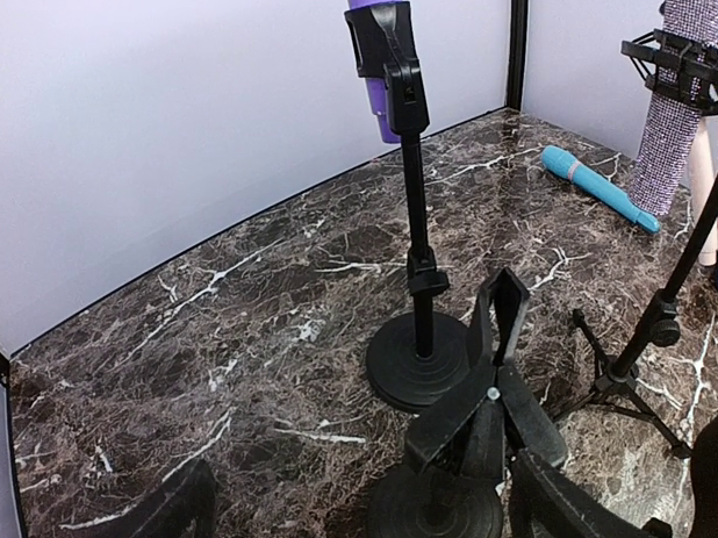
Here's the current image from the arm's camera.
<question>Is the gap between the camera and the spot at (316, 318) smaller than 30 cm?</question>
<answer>no</answer>
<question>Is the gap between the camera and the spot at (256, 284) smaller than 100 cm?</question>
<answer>yes</answer>
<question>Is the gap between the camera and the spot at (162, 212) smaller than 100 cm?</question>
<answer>yes</answer>
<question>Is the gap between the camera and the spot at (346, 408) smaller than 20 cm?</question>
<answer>no</answer>
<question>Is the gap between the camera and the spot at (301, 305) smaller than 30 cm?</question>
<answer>no</answer>
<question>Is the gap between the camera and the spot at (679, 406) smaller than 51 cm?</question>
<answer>yes</answer>
